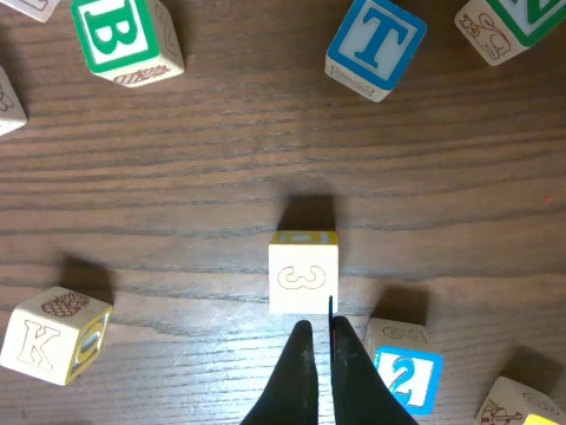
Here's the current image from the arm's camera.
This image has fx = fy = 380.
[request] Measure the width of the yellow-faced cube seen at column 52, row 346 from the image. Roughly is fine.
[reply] Approx. 0.04 m
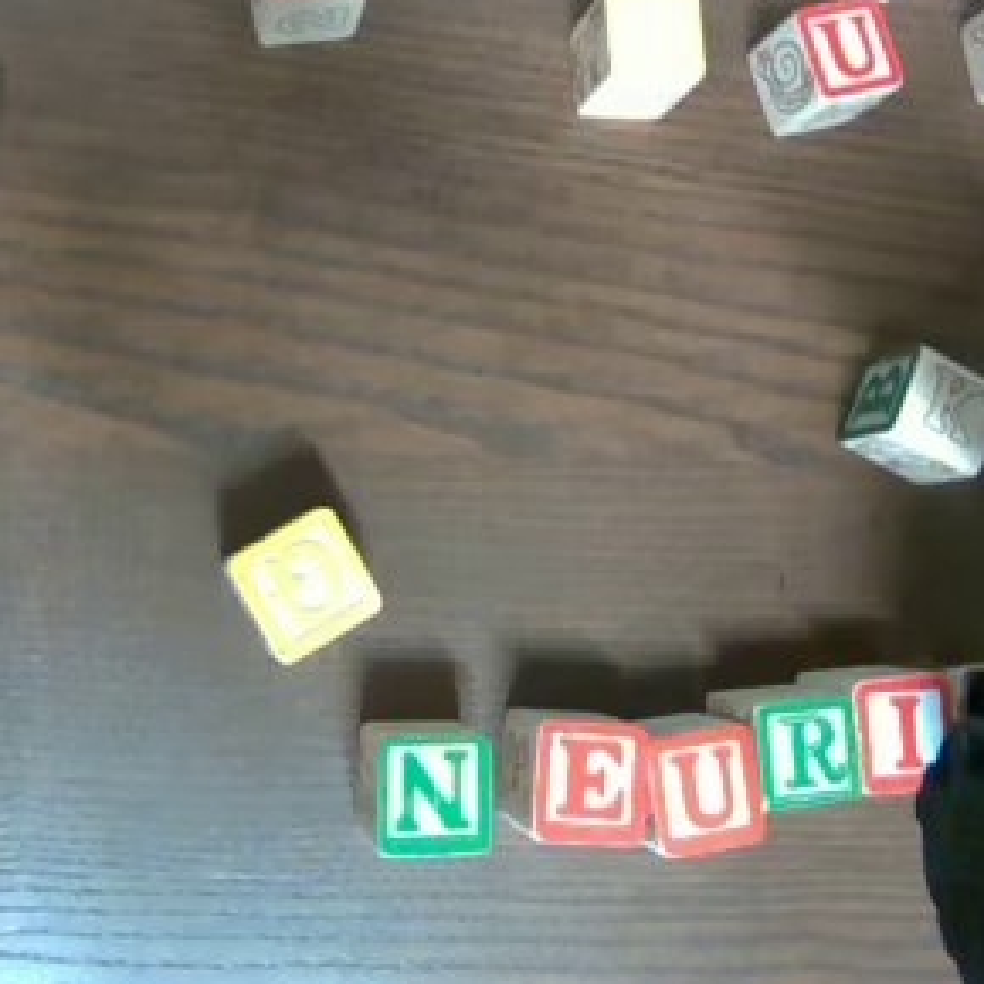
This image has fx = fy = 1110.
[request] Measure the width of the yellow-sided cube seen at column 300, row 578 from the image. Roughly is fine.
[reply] Approx. 0.03 m
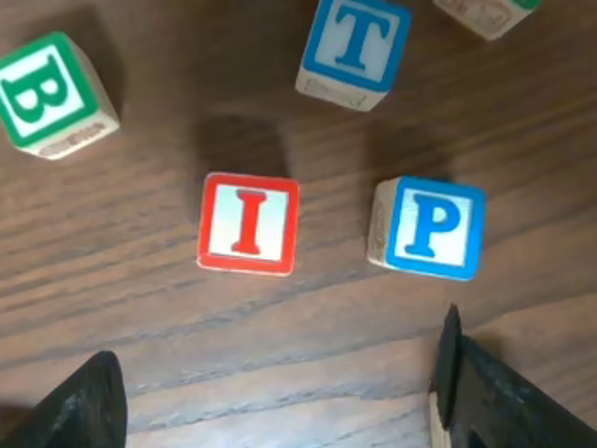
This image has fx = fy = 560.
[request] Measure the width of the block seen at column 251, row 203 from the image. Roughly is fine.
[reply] Approx. 0.03 m
